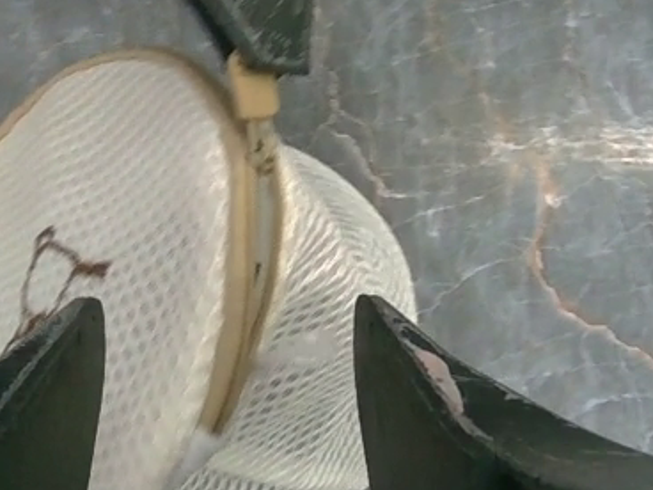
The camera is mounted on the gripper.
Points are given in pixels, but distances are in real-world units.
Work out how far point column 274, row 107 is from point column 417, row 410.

89 mm

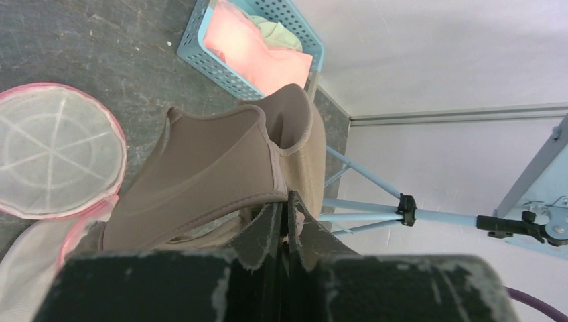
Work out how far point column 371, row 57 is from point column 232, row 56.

352 mm

